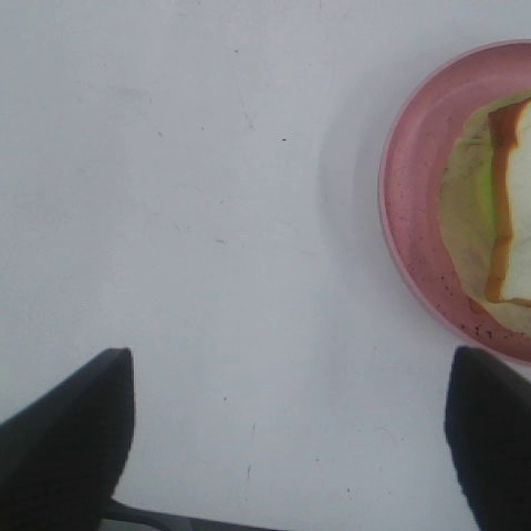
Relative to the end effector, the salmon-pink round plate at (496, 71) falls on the right.
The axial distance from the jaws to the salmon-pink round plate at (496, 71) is 11.2 inches.
